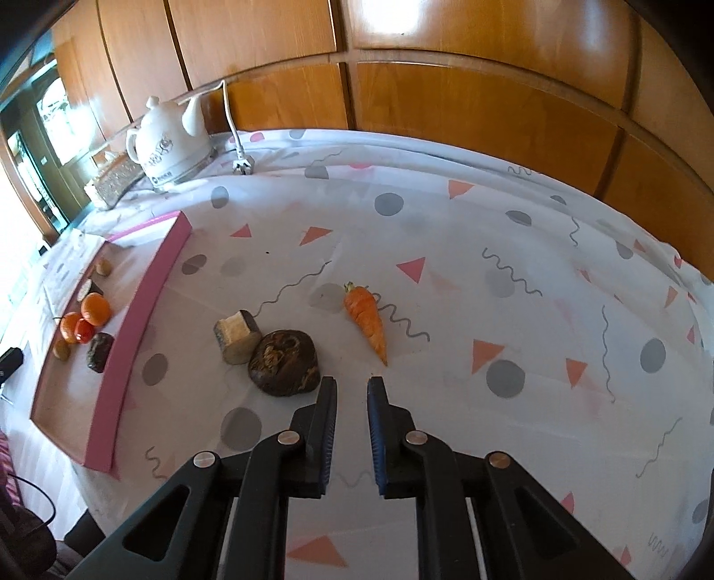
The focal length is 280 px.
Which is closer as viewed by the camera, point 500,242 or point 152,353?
point 152,353

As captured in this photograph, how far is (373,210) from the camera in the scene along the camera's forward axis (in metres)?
0.274

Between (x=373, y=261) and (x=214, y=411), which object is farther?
(x=373, y=261)

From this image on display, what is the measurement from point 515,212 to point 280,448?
0.285 meters

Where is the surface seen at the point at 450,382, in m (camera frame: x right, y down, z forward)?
(0.067, 0.048, 0.173)

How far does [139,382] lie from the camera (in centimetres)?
18.4

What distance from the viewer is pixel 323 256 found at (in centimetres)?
24.8

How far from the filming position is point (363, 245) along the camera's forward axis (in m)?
0.251

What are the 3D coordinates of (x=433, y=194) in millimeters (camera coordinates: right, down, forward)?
(86, -122, 259)

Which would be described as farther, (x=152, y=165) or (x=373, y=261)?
(x=152, y=165)

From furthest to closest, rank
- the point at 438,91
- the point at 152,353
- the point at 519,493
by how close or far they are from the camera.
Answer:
the point at 438,91 → the point at 152,353 → the point at 519,493

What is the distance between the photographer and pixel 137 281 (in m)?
0.256

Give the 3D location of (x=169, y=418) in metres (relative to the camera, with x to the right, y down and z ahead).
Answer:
(-0.141, 0.083, 0.167)

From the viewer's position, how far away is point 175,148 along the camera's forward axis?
1.163 ft

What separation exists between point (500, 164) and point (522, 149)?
44 millimetres

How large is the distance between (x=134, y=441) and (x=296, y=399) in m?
0.150

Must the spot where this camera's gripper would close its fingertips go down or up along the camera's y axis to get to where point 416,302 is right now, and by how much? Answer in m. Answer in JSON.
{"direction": "up", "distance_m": 0.044}

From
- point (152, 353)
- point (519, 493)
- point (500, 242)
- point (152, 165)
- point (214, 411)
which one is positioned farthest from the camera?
point (152, 165)

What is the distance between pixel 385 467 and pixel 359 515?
99 mm

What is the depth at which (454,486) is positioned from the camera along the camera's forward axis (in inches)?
2.15

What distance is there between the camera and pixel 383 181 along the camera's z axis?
0.895ft

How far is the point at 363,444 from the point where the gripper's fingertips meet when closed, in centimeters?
5.3

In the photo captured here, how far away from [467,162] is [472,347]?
261 mm

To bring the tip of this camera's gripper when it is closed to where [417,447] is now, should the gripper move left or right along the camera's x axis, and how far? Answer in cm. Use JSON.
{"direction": "right", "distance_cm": 1.8}

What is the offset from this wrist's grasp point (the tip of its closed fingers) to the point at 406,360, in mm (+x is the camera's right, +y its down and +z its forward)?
(37, -3, 56)

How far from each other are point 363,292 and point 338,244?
0.235 ft

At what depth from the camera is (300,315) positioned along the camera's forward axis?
0.701 feet
